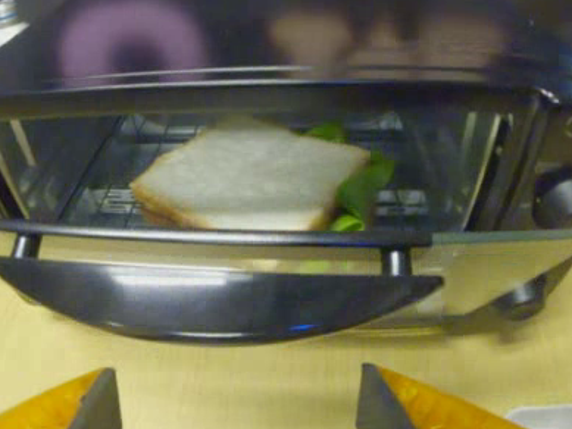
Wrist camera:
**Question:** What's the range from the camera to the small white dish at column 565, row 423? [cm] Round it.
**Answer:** approx. 21 cm

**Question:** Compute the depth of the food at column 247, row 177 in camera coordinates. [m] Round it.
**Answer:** approx. 0.26 m

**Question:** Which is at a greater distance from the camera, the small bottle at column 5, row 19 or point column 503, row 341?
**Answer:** the small bottle at column 5, row 19

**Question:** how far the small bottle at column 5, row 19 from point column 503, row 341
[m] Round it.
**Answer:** approx. 0.56 m

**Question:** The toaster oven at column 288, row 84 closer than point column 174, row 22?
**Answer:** yes

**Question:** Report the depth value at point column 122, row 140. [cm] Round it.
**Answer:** approx. 39 cm

